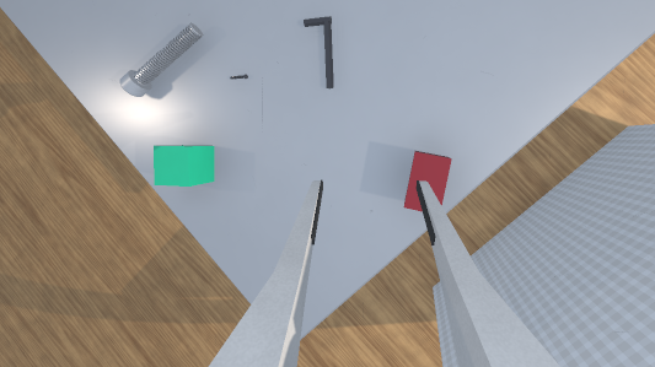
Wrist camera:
Is the bolt at (160, 63) less than 50 centimetres away from the gripper tips or not? (Y/N)
Answer:
Y
Is the block at (430, 173) less than 7 centimetres away from the gripper tips or not? (Y/N)
Answer:
N
Is the cube at (183, 165) less than 29 centimetres away from the gripper tips or not? (Y/N)
Answer:
Y
